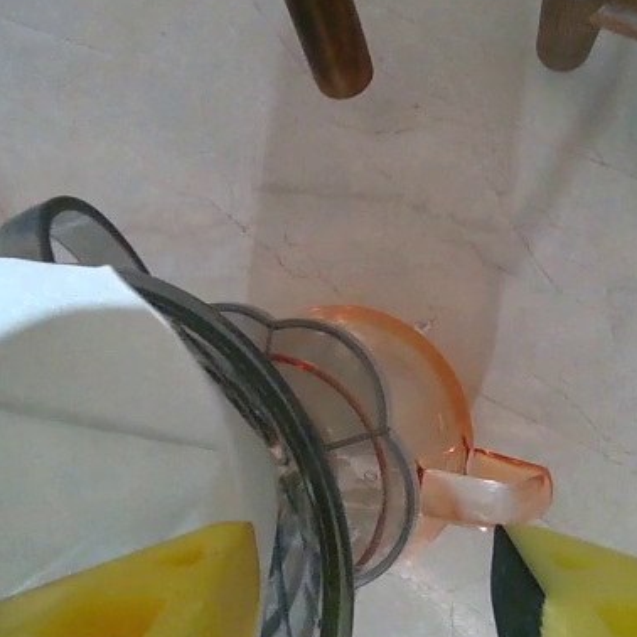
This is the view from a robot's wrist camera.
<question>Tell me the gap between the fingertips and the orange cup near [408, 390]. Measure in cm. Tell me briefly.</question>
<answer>17 centimetres, roughly.</answer>
